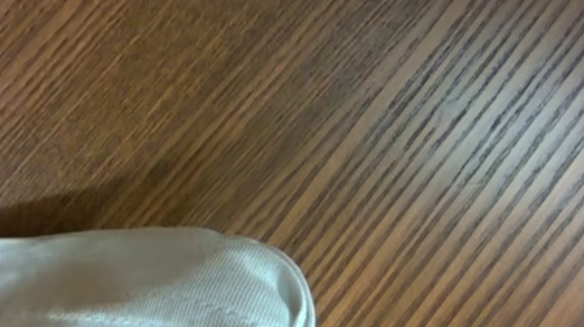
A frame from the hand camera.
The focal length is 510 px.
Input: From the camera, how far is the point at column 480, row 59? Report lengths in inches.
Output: It's roughly 6.6in from the lens.
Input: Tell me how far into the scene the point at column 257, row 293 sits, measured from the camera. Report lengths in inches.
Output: It's roughly 5.2in from the lens.
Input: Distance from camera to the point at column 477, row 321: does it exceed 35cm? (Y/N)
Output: N
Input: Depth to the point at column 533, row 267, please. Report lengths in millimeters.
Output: Its depth is about 183mm.
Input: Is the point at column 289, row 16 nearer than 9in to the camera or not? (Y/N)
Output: Y
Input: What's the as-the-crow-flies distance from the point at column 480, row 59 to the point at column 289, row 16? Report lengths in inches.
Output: Straight line: 2.6in.
